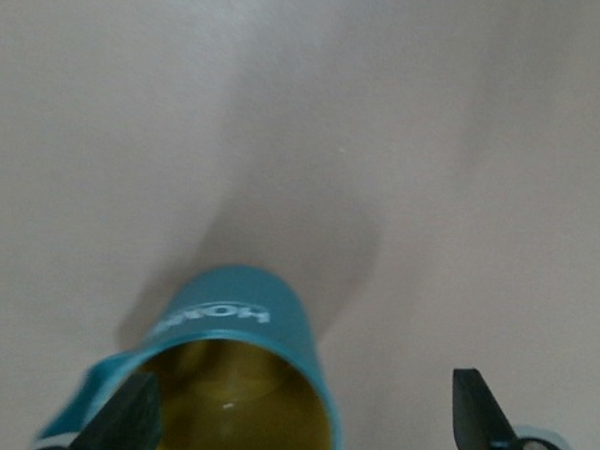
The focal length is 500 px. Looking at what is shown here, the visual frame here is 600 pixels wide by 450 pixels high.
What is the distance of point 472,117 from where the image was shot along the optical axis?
0.246 meters

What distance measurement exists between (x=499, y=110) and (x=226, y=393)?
19.6cm

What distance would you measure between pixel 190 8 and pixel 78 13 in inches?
1.94

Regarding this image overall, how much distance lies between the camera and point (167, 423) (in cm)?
22.8

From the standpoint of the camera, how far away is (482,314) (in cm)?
26.7

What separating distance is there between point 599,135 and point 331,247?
0.510ft

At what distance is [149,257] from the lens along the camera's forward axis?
9.78 inches

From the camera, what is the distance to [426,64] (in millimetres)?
240

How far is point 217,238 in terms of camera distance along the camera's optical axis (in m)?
0.249

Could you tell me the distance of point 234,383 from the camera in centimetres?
25.0

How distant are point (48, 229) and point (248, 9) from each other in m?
0.139

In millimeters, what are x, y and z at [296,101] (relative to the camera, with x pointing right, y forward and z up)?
(-1, 239, 60)

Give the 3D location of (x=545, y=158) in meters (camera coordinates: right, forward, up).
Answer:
(0.129, 0.253, 0.035)

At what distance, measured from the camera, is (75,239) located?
0.244 meters

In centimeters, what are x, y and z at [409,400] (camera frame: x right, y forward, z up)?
(6.0, 27.3, -9.5)

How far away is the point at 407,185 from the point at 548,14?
11.3 cm

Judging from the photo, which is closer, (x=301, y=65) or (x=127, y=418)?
(x=127, y=418)

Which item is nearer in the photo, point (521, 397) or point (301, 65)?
point (301, 65)

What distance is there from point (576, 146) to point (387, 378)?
160 mm

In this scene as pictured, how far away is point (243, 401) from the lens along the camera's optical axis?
249mm

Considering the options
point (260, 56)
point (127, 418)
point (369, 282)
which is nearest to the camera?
point (127, 418)

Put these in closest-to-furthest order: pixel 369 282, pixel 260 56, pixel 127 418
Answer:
1. pixel 127 418
2. pixel 260 56
3. pixel 369 282

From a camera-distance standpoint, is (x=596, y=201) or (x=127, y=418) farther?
(x=596, y=201)
